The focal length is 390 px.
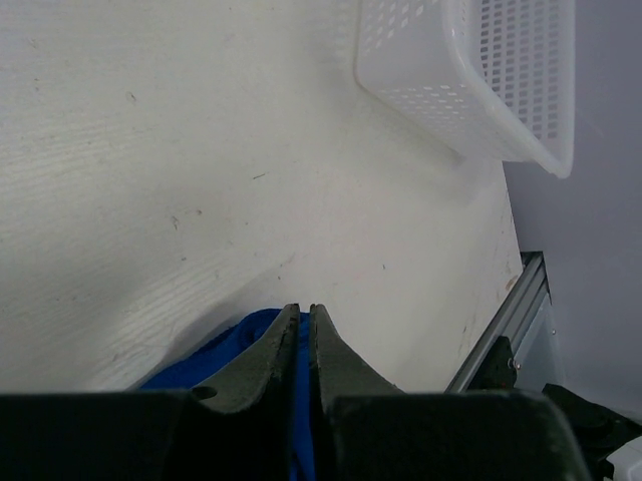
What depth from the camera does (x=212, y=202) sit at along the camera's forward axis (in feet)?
0.73

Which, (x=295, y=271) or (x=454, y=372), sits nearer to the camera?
(x=295, y=271)

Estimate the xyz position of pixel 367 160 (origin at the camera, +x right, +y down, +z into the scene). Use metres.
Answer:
(0.033, -0.069, 0.324)

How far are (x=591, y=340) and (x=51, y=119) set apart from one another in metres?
0.76

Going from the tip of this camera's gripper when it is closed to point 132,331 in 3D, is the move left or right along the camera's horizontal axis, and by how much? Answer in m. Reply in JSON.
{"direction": "left", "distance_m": 0.087}

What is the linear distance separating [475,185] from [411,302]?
0.630 feet

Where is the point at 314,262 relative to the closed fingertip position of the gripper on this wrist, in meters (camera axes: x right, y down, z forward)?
(-0.001, -0.011, 0.130)

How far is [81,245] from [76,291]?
0.02 metres

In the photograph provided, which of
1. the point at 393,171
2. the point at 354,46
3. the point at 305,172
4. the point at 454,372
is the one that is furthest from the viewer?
the point at 454,372

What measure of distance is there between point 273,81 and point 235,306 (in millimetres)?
147

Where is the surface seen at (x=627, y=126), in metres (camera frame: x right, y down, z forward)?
(0.376, -0.147, 0.484)

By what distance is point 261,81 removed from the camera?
25.0 centimetres

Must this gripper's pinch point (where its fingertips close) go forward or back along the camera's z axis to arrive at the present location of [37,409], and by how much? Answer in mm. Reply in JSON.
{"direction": "back", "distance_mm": 116}

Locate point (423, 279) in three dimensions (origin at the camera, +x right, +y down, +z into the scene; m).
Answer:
(0.094, 0.035, 0.382)

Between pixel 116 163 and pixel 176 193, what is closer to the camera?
pixel 116 163

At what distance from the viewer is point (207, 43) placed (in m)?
0.22

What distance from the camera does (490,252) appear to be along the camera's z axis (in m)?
0.50

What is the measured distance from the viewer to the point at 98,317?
0.18m

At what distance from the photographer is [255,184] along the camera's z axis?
0.801ft

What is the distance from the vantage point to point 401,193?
0.36 meters

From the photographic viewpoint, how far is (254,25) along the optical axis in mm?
247

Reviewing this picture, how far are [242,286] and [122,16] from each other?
15.3 cm

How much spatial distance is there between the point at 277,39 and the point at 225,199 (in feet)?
0.39

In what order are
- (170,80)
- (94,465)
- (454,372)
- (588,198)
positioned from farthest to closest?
(588,198) > (454,372) > (170,80) > (94,465)

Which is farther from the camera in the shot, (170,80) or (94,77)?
(170,80)

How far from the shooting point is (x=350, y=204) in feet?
1.01

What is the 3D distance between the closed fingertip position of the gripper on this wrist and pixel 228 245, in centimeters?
9.8
